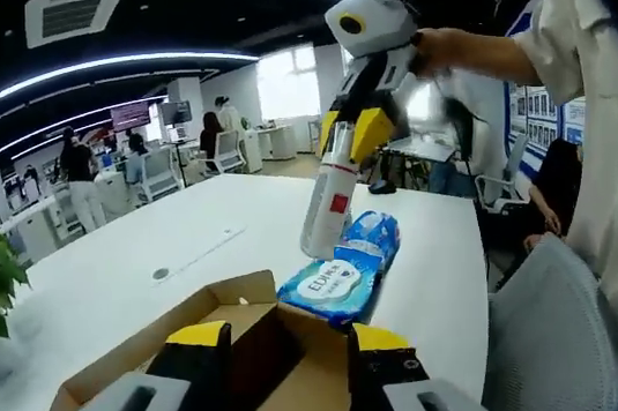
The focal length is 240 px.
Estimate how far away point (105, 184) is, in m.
2.200
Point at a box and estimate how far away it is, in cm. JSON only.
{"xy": [290, 400], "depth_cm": 21.3}
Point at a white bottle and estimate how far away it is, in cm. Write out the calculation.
Pixel: (328, 215)
Endpoints: (316, 258), (353, 125)
Size in the image = sqrt((353 - 316)**2 + (258 - 125)**2) = 138 px
Physical size ~ 12.1 cm
Depth = focal length * physical size / size in the image = 240 * 12.1 / 138 = 21.0 cm
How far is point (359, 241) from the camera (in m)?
0.428
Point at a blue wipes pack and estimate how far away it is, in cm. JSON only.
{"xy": [333, 288], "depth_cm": 33.4}
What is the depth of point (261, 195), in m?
0.866
